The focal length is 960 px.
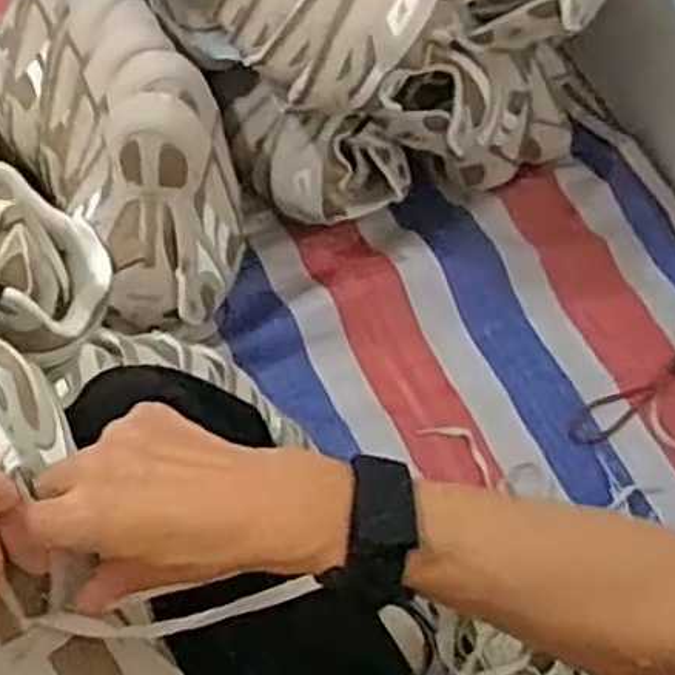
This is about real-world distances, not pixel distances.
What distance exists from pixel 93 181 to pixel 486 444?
442 millimetres

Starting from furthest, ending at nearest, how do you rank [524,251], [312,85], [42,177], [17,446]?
[524,251]
[42,177]
[312,85]
[17,446]

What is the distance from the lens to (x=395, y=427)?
0.925m

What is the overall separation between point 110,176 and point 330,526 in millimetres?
578

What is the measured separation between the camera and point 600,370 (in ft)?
3.183

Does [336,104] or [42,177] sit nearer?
[336,104]

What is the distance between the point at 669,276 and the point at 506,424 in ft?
0.822

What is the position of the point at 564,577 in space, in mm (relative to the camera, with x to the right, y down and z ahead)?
(82, 87, 371)

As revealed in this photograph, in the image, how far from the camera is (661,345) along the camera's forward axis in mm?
989

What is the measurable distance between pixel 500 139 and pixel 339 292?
0.721ft

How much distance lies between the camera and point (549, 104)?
102.7 cm

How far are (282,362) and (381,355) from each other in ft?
0.327

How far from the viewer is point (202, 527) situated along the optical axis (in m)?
0.381

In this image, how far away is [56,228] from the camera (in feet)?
1.906

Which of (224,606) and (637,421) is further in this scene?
(637,421)

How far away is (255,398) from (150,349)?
0.096 metres

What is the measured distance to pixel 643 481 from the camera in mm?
922

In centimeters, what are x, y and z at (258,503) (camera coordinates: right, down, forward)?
(-3.2, 6.5, 38.1)

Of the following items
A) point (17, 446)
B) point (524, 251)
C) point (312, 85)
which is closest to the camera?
point (17, 446)

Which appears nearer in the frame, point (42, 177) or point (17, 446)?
point (17, 446)

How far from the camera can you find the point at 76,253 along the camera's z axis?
1.913 ft

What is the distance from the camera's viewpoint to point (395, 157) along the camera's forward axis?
3.211 ft

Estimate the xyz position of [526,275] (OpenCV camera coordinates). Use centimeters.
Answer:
(18.9, -6.5, 100.3)
